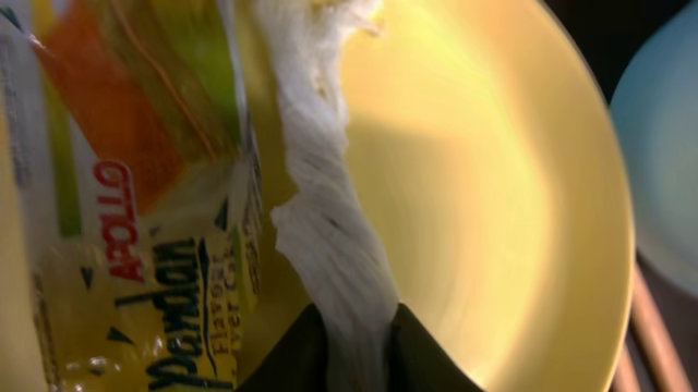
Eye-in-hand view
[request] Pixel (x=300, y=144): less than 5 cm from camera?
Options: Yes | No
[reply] No
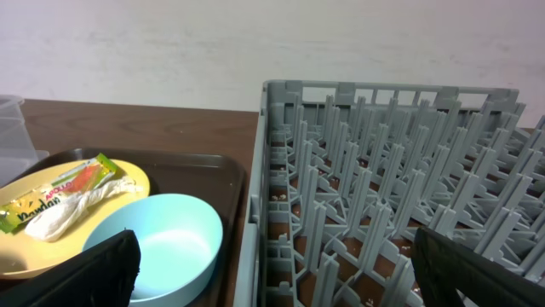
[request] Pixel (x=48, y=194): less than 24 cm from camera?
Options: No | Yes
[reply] No
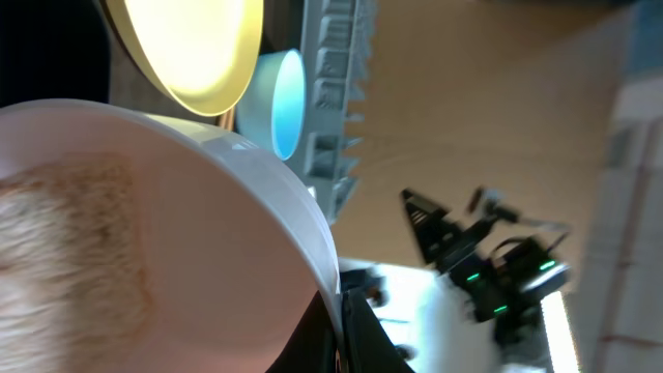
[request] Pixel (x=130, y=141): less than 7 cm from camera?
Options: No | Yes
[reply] No
